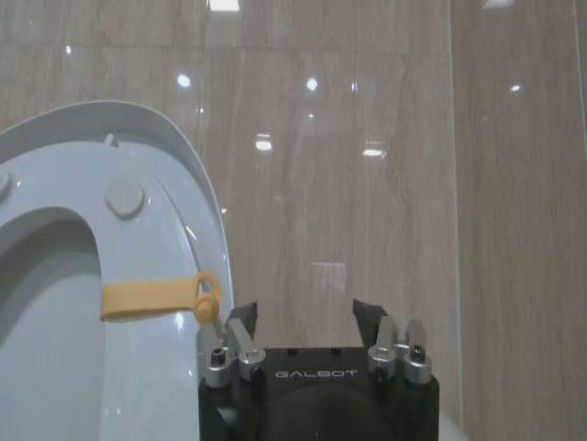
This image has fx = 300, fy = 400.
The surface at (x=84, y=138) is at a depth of 13 inches.
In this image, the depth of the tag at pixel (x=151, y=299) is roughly 9 inches.
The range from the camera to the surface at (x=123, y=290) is 9 inches.
